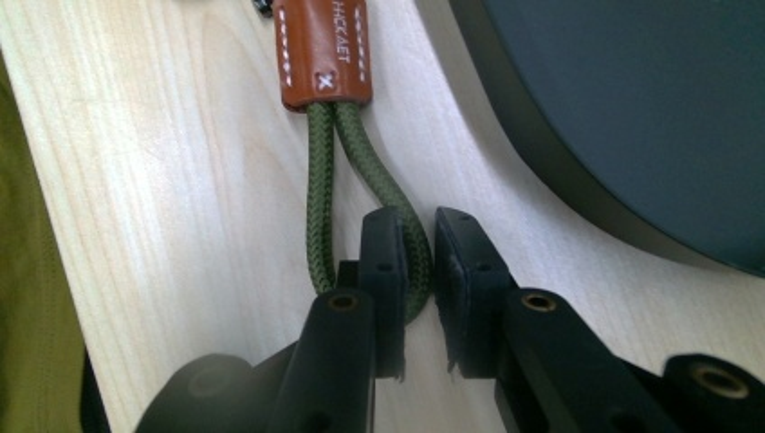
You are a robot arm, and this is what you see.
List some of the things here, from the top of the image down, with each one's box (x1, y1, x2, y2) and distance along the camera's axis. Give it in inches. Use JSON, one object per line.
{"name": "green cord leather keychain", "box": [256, 0, 433, 321], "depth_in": 4.2}
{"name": "olive green fabric", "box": [0, 61, 85, 431], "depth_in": 7.6}

